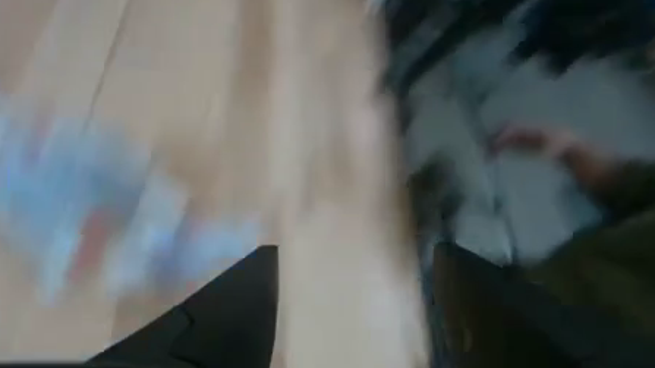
What's the camera's distance to pixel (x=214, y=132) in millimetres? Just the number.
=> 344
How far back from the lens is pixel (x=627, y=349) in millimetres? Just the number.
=> 61
Please report the distance between the lens and pixel (x=326, y=298). [millimetres] Just the number.
=> 331
